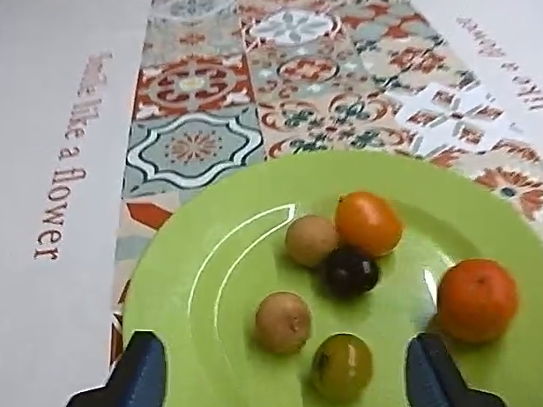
Would you mind estimating how wide the tan round fruit at 284,316 is, in cm?

2.6

What distance is the dark fruit at 347,273 from the camera at, in cm?

26.3

How far is the dark fruit at 347,273 from the tan round fruit at 284,316, in cm?

4.2

